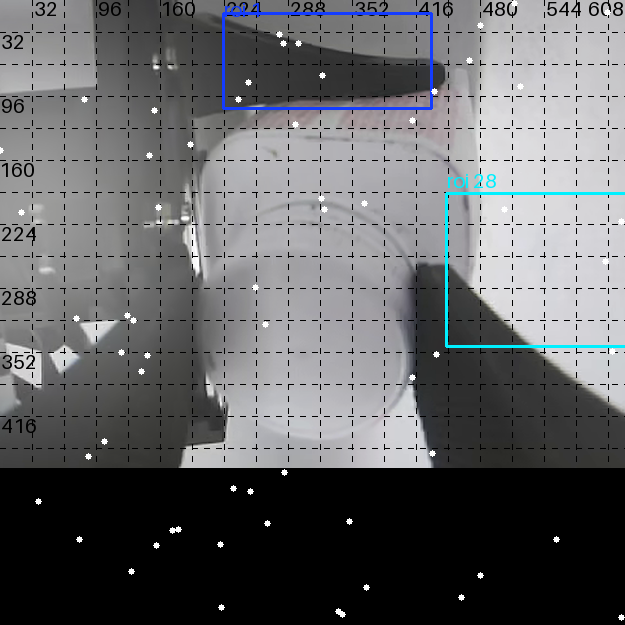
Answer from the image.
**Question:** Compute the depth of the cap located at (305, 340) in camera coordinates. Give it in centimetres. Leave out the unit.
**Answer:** 11.0

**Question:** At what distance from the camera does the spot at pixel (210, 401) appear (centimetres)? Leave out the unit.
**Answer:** 20.7

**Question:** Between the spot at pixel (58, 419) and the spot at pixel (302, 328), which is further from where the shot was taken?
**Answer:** spot at pixel (302, 328)

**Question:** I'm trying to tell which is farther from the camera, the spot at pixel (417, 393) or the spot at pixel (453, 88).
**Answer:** spot at pixel (453, 88)

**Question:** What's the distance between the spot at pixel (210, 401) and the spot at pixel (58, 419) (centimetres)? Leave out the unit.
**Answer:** 13.7

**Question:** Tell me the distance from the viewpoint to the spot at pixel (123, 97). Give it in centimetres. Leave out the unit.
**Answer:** 15.1

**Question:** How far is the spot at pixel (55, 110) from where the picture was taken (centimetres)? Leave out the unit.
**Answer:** 14.9

